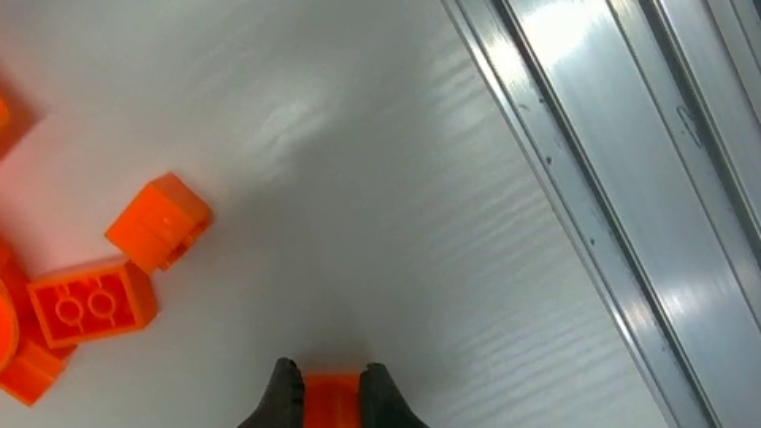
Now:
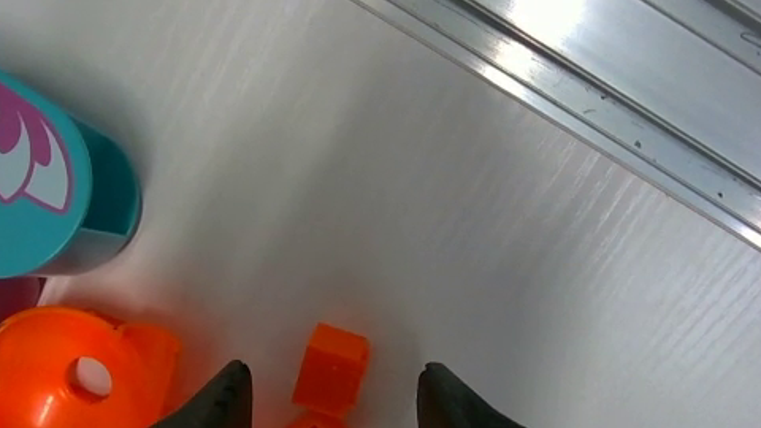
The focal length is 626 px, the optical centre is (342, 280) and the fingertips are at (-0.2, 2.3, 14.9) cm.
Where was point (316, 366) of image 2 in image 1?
[147, 210]
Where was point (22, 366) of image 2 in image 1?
out of view
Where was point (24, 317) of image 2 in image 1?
out of view
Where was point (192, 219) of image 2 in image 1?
out of view
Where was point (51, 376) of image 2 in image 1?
out of view
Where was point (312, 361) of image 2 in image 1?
[146, 203]
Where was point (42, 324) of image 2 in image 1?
out of view
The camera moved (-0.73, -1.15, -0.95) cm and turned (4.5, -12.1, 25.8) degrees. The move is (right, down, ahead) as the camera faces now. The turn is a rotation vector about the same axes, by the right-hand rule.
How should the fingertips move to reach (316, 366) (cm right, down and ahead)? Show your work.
Match in image 1: (147, 210)
Lens distortion: small
Corrected for the turn = (147, 210) rotated by (-4.5, 12.1, -25.8) degrees = (281, 319)
Parallax in y = 319 - 366 = -47 px
Pixels from centre = 319 - 280 = 39 px
Depth = (focal length · move down - pixels from centre · move ahead) / parallax = (626 · (-1.15) - 39 · (-0.95)) / (-47) = (-719.9 - (-37.05)) / (-47) = -682.85 / (-47) = 14.5 cm
Right of the camera = (x - centre x) · depth / focal length = (316 - 342) · 14.5 / 626 = -0.6 cm
Down from the camera = (y - centre y) · depth / focal length = (366 - 280) · 14.5 / 626 = 2.0 cm
Offset = (right, down, depth) - fingertips = (-0.6, 2.0, 14.5) - (-0.2, 2.3, 14.9) = (-0.4, -0.3, -0.4) cm
Between the fingers? yes
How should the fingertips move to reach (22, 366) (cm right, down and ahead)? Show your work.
Match in image 1: out of view, so can't triangulate
Estimated depth ≈ 15.5 cm
Right of the camera = (x - centre x) · depth / focal length = (22 - 342) · 15.5 / 626 = -7.9 cm
Down from the camera = (y - centre y) · depth / focal length = (366 - 280) · 15.5 / 626 = 2.1 cm
Offset = (right, down, depth) - fingertips = (-7.9, 2.1, 15.5) - (-0.2, 2.3, 14.9) = (-7.7, -0.2, 0.6) cm
Between the fingers? no
